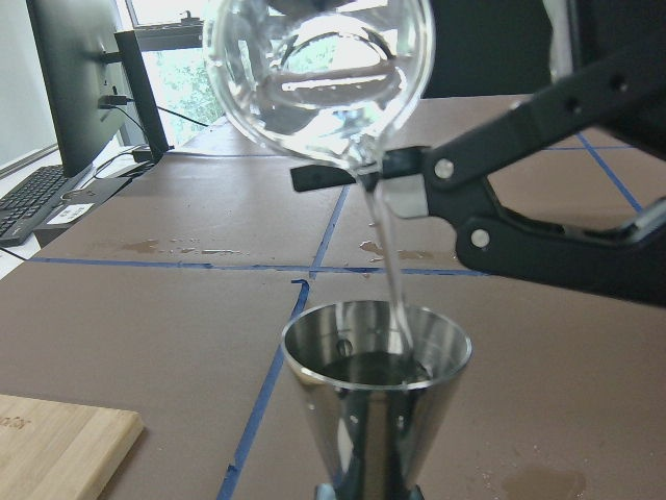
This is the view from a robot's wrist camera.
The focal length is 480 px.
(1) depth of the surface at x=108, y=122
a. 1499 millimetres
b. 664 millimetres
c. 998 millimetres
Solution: c
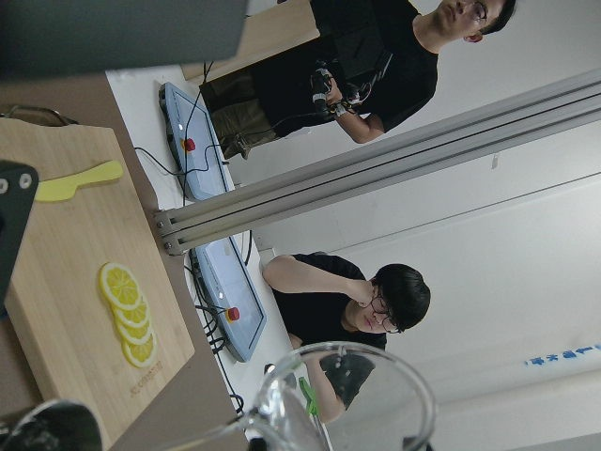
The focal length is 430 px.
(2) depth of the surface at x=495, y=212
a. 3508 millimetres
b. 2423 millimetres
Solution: b
